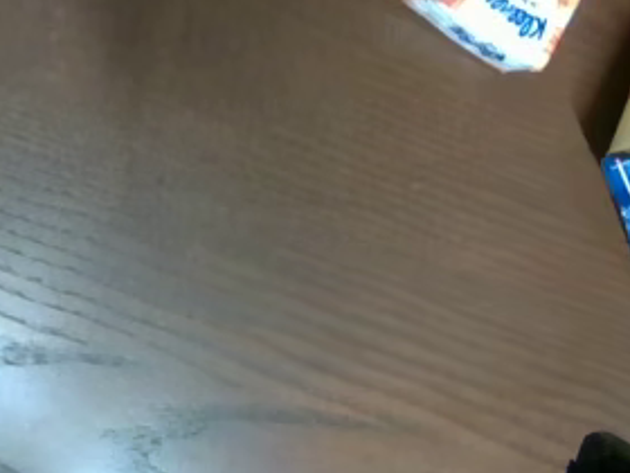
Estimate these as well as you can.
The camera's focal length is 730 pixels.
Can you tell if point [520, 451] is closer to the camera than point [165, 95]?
no
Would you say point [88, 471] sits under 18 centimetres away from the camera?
no
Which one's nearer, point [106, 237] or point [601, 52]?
point [106, 237]
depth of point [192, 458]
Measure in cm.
29.1 centimetres
